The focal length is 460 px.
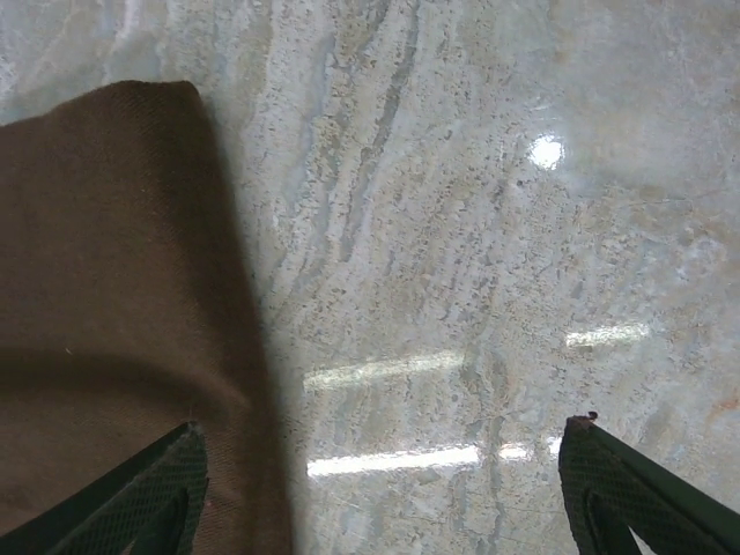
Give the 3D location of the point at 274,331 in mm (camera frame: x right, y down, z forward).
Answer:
(-42, 22, 190)

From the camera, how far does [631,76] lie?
14.5 cm

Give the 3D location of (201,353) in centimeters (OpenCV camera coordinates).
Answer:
(-6.7, 2.9, 17.5)

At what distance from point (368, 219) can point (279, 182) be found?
38mm

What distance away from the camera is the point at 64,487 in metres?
0.200

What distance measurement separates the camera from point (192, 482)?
0.087m

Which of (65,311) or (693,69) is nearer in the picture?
(693,69)

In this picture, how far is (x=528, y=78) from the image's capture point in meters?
0.152

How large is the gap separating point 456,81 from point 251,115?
0.257 ft

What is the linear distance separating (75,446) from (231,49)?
0.177m

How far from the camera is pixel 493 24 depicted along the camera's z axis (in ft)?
0.495

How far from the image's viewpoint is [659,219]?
150 millimetres

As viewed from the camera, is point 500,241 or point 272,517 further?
point 272,517

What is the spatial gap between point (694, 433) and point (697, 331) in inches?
1.47

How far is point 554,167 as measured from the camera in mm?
155

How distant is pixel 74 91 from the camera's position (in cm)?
19.1

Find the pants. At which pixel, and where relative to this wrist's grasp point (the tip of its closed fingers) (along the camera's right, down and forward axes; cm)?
[104, 289], offset (-11.0, -3.0, 8.6)

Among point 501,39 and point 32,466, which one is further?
point 32,466
